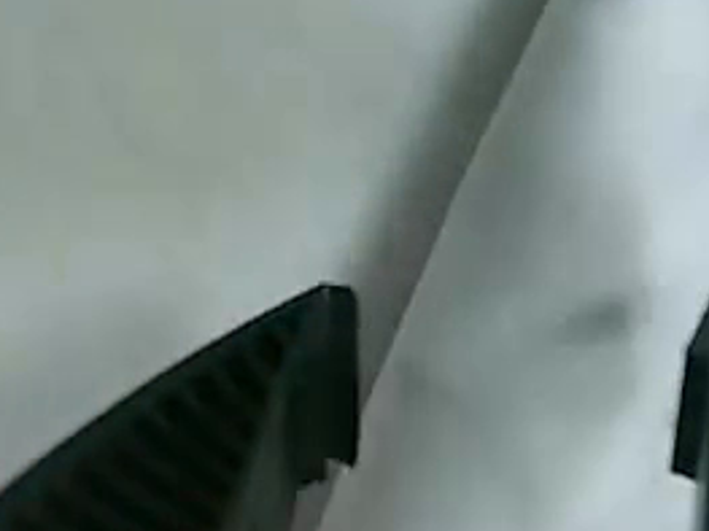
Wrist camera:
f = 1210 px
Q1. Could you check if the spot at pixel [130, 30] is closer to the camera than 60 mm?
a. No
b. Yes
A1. a.

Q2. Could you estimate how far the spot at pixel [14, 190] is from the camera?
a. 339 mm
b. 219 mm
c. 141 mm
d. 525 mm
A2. c.

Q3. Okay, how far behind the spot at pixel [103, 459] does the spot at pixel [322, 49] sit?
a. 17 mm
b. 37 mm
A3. b.

